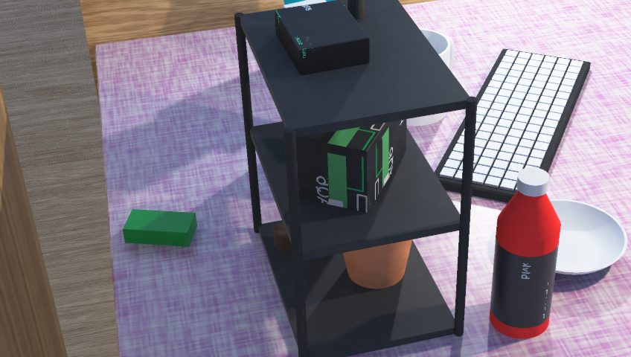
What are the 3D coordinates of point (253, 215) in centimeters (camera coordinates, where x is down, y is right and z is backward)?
(4.3, -7.3, -121.4)

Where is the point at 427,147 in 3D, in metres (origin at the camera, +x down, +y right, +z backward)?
(-0.041, 0.147, -1.361)

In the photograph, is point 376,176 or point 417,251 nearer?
point 376,176

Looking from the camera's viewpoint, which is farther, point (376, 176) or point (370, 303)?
point (370, 303)

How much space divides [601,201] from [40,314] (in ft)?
3.10

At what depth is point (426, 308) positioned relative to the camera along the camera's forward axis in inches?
43.17

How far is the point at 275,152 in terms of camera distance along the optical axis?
43.46 inches

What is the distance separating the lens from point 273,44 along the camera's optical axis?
3.321 feet

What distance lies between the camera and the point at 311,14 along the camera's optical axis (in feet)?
3.28

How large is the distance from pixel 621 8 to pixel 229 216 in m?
0.79

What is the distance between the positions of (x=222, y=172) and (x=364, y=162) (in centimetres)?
39.3

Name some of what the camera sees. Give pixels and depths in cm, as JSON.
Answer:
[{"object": "box", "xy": [321, 37], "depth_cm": 96.1}, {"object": "block", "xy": [160, 227], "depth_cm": 120.8}, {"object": "keyboard", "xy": [516, 122], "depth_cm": 137.2}, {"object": "bottle", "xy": [525, 259], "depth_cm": 100.6}]

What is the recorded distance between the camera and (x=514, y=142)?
133.3 cm

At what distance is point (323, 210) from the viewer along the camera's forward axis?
3.334 ft

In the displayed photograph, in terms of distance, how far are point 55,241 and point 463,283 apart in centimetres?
163.9

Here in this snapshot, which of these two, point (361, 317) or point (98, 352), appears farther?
point (98, 352)

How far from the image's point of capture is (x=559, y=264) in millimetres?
1154

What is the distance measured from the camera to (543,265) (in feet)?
3.32
